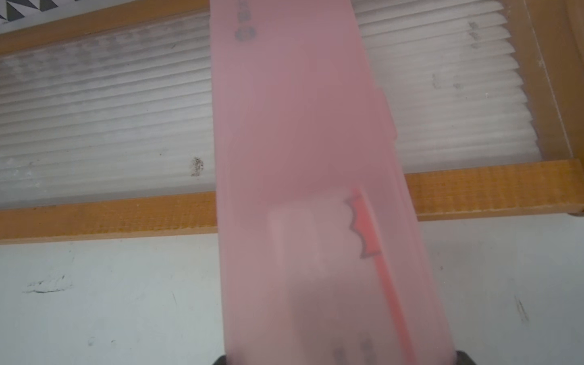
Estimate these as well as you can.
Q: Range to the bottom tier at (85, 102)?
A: Estimated at 21.8 cm.
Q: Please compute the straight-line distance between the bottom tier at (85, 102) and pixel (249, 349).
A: It's about 22.1 cm.
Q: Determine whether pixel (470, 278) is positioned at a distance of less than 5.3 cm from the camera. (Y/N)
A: N
